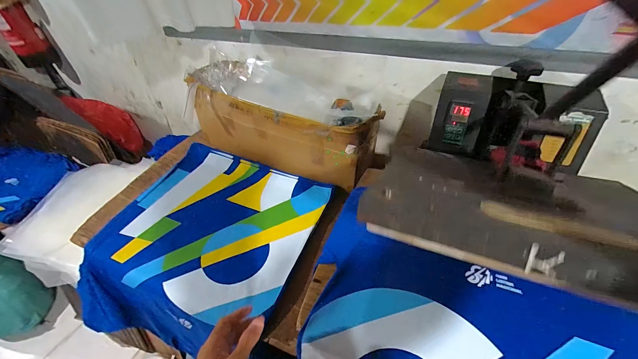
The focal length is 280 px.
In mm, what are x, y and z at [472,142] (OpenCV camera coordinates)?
(361, -86, 647)

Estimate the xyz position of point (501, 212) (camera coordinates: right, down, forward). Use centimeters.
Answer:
(21.0, 3.8, 31.8)

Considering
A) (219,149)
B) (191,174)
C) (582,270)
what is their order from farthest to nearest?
1. (219,149)
2. (191,174)
3. (582,270)

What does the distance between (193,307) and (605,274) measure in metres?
0.732

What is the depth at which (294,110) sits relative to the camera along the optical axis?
764 millimetres

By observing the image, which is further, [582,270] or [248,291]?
[248,291]

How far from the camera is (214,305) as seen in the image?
0.658 metres

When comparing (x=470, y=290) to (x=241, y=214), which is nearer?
(x=470, y=290)

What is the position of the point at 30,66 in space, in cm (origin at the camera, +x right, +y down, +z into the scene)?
(-160.4, -62.7, 153.5)

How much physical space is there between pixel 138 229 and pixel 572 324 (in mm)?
1032

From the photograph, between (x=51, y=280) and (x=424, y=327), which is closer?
(x=424, y=327)

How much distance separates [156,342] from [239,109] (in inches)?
49.14

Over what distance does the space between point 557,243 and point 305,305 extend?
0.383 m

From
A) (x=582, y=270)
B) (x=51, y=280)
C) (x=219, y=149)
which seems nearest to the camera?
(x=582, y=270)

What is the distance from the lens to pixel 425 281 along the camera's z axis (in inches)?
20.26

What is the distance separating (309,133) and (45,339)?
2.074m

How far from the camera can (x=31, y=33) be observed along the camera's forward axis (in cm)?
144.6

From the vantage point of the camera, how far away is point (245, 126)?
3.023ft

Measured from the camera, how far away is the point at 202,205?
2.880 ft

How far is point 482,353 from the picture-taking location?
416 millimetres

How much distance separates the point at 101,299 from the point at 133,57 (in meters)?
1.051

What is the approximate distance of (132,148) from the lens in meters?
1.653

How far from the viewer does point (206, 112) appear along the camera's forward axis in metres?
0.968
